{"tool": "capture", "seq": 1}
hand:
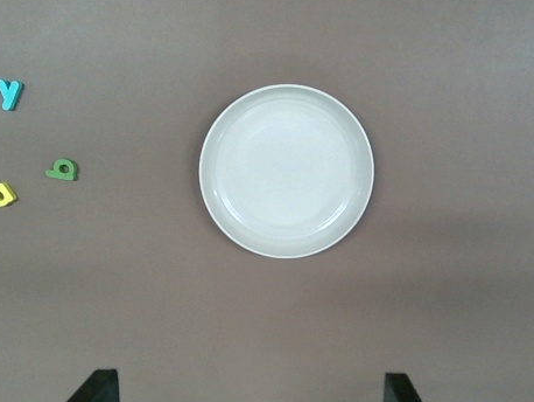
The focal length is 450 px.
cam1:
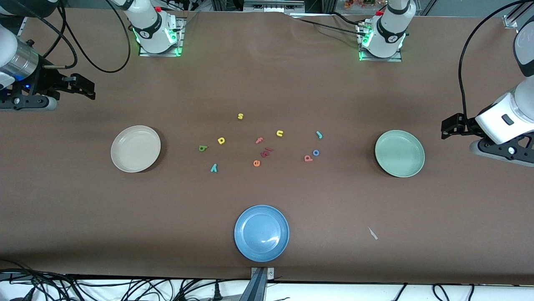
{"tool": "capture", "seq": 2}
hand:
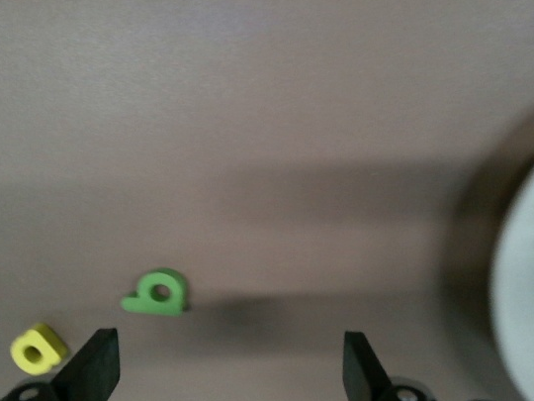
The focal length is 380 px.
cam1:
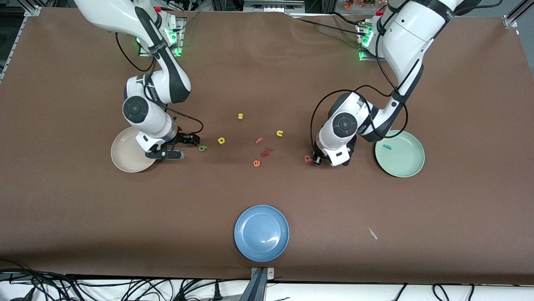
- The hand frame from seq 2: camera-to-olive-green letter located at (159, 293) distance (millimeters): 206
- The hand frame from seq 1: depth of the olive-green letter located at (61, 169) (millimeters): 542
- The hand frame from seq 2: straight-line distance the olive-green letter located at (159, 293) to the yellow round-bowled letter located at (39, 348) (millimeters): 75
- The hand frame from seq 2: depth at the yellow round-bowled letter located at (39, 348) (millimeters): 207
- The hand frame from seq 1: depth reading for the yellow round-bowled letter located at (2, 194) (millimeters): 546
